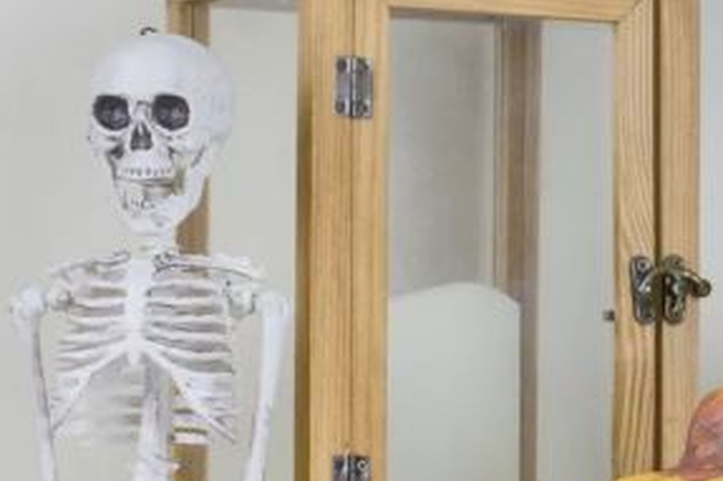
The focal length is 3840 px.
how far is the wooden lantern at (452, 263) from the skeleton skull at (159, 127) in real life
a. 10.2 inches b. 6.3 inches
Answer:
b
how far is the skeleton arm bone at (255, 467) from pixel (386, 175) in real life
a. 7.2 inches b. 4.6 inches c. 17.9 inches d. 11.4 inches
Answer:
a
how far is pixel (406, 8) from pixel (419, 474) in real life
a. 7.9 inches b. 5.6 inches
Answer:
a
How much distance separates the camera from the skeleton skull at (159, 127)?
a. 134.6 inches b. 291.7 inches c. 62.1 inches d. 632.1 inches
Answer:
c
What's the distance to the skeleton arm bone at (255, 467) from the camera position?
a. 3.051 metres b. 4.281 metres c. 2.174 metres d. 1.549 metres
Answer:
d
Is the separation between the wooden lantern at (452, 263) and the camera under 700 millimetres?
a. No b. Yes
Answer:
a
